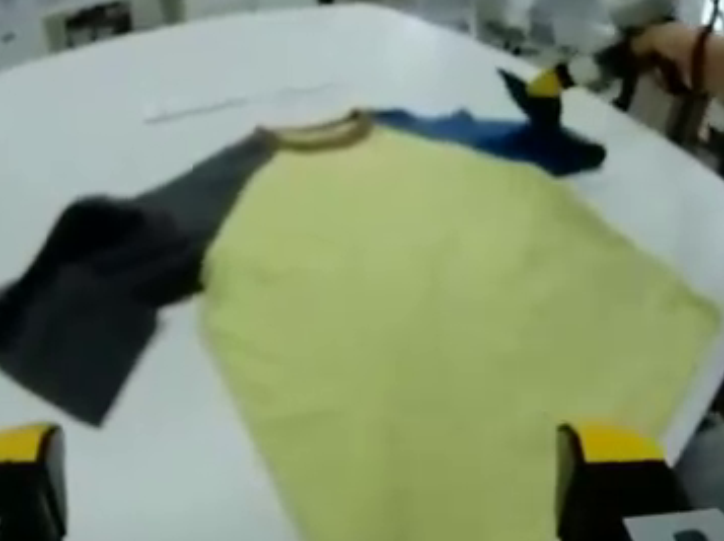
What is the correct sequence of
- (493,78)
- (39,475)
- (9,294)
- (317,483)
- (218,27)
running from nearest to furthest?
(39,475) → (317,483) → (9,294) → (493,78) → (218,27)

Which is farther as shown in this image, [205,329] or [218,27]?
[218,27]

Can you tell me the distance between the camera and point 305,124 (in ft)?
1.52

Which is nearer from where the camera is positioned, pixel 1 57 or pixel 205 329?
pixel 205 329

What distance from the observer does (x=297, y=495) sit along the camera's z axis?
0.18 meters

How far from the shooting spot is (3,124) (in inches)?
17.96

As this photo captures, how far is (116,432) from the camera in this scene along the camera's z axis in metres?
0.19

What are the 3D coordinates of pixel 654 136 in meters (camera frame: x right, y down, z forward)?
(0.509, -0.215, 0.588)

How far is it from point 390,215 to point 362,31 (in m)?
0.68

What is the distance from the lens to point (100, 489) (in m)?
0.17

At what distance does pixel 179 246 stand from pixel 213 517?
0.19m

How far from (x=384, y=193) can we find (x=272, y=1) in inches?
90.61

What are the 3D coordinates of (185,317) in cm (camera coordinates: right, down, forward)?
(-11.0, 3.0, 25.5)

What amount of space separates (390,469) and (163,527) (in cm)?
11.5

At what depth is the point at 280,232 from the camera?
12.45 inches

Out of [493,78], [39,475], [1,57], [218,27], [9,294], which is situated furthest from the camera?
[1,57]

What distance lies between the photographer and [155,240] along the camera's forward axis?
0.937 ft

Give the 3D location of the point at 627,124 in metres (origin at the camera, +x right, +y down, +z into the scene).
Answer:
(0.462, -0.236, 0.603)

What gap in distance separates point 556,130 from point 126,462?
1.647 feet

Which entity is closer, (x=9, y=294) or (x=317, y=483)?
(x=317, y=483)

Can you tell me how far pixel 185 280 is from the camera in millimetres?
271

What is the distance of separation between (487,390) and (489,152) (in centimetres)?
28.4

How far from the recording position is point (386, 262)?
304 mm
